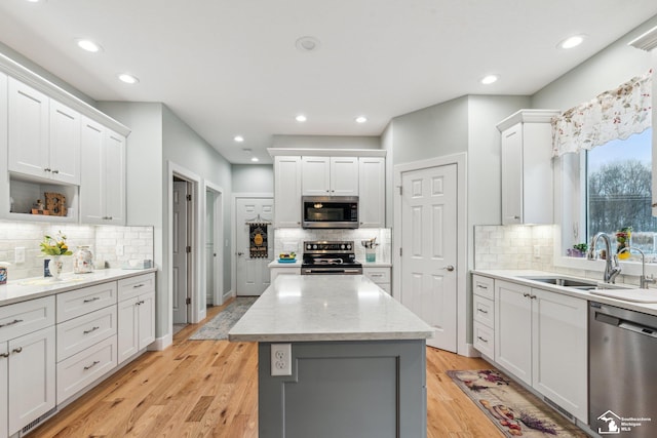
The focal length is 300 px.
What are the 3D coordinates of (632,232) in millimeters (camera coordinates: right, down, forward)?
(2265, 99, 2258)

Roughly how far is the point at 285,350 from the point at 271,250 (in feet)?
16.2

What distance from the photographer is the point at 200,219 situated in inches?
176

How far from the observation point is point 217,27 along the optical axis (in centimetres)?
213

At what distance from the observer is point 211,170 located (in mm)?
5059

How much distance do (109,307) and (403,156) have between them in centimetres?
344

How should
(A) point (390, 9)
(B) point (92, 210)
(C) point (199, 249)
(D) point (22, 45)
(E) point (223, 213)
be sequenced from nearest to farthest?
(A) point (390, 9) < (D) point (22, 45) < (B) point (92, 210) < (C) point (199, 249) < (E) point (223, 213)

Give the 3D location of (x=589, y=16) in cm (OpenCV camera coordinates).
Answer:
(177, -137, 205)

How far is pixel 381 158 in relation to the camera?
14.1ft

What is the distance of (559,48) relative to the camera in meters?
2.41

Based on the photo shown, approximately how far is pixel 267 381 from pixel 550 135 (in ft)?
10.6

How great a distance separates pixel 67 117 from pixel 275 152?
223 centimetres

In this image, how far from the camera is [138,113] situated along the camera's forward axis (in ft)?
10.9

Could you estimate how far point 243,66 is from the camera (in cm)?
264

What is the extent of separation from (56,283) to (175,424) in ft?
4.39

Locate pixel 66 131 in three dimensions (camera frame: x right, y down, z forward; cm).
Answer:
(-220, -73, 254)

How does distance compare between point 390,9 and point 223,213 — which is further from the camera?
point 223,213

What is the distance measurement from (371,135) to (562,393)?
145 inches

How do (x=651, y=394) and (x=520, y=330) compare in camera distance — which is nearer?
(x=651, y=394)

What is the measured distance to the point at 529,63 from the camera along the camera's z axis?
2.62 metres

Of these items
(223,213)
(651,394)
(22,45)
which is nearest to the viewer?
(651,394)

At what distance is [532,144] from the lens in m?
2.87

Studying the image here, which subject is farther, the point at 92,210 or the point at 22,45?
the point at 92,210
